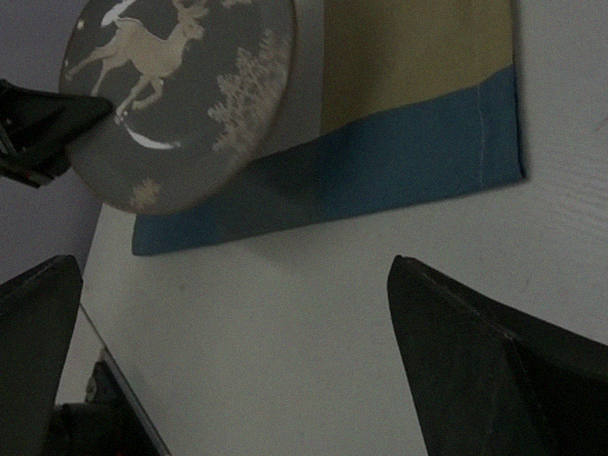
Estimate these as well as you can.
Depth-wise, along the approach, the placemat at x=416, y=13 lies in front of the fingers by 235 millimetres.
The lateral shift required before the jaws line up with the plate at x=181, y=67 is 38 millimetres left.
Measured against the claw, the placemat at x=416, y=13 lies right.
